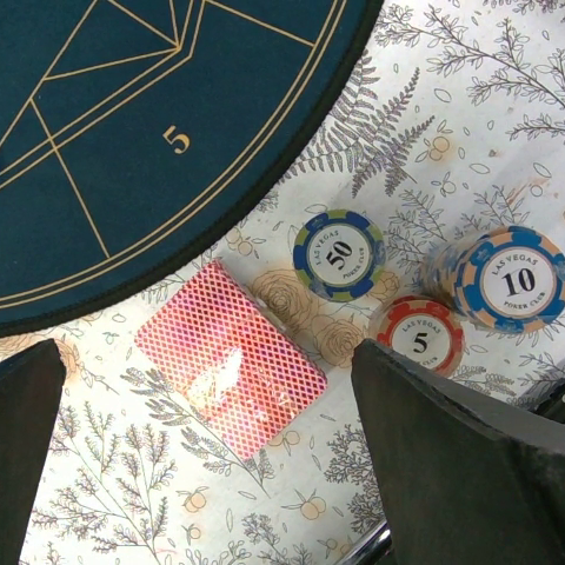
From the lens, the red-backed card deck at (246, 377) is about 27.6 cm away.
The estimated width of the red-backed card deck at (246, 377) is 6.3 cm.
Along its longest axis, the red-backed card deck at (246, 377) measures 9.2 cm.
